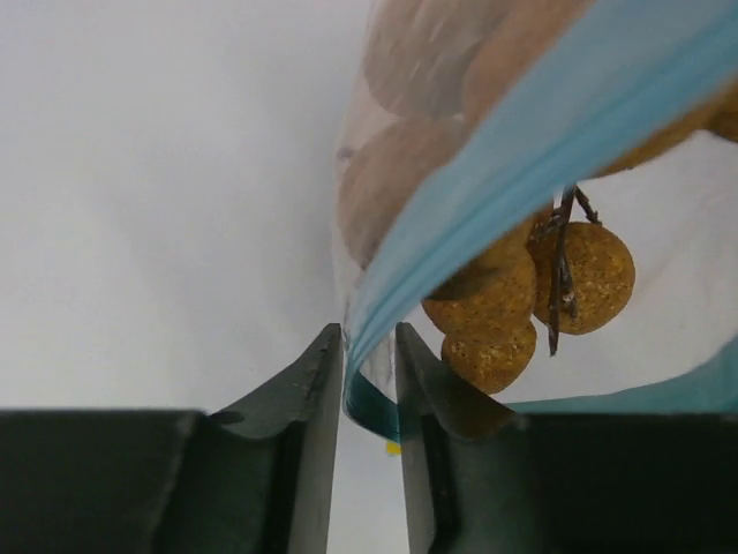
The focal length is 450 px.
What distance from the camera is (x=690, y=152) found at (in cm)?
20.8

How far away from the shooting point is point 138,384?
224mm

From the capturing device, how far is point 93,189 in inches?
9.12

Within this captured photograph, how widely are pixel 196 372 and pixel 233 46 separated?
6.40 inches

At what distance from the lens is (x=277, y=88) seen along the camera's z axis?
0.223 m

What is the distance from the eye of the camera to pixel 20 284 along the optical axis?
0.765 feet

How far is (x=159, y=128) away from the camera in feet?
0.752

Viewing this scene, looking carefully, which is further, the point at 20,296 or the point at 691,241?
the point at 20,296

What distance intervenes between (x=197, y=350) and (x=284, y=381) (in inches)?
5.64

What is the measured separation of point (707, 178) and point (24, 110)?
34.3 centimetres

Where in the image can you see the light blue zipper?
[541,126]

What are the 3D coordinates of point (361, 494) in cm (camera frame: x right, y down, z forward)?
(-0.4, 10.5, 21.3)

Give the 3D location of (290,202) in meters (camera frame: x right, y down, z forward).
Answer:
(-0.039, -0.034, 0.220)

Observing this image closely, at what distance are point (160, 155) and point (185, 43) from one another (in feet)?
0.191

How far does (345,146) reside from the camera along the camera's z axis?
0.714ft

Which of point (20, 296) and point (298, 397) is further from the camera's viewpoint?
point (20, 296)

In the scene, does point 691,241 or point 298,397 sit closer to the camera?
point 298,397

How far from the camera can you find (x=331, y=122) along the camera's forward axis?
21.9 cm
